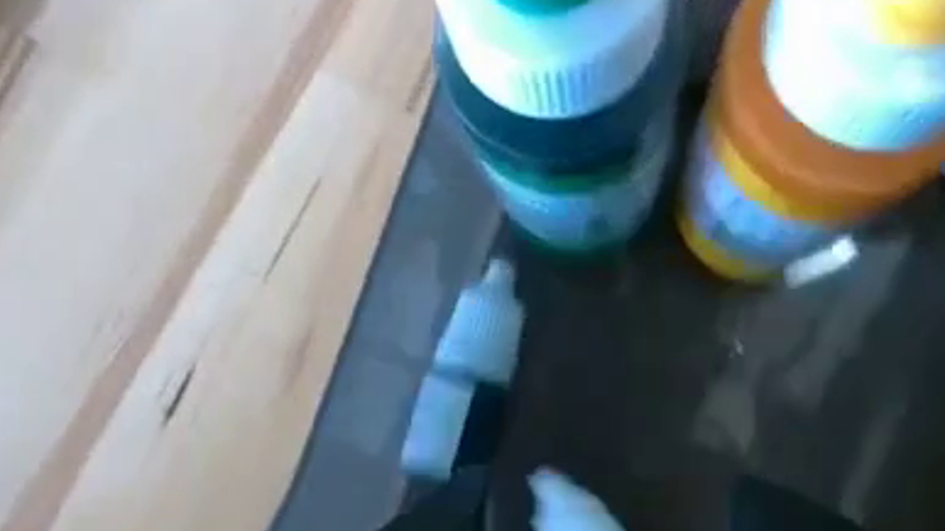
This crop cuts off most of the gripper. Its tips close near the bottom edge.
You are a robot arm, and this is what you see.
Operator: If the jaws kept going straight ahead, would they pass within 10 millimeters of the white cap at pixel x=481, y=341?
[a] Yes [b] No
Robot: b
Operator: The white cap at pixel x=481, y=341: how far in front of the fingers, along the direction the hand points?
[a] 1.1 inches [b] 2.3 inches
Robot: b
